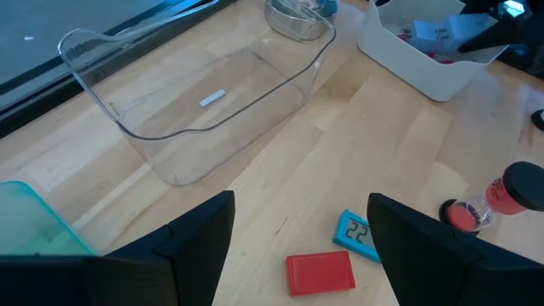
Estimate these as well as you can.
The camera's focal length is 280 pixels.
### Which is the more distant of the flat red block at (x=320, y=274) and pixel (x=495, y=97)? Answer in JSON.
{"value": "pixel (x=495, y=97)"}

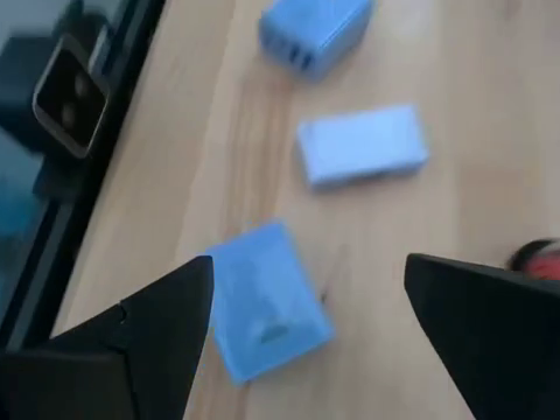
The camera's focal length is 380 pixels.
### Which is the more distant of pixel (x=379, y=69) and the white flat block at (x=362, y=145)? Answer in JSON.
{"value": "pixel (x=379, y=69)"}

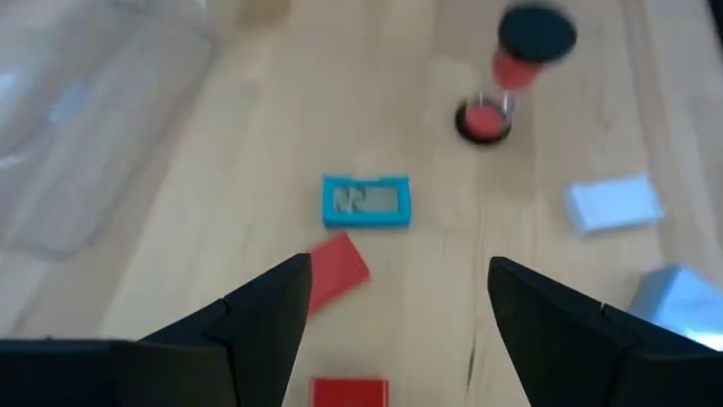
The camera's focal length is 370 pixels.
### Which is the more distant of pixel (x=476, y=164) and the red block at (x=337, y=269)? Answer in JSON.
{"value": "pixel (x=476, y=164)"}

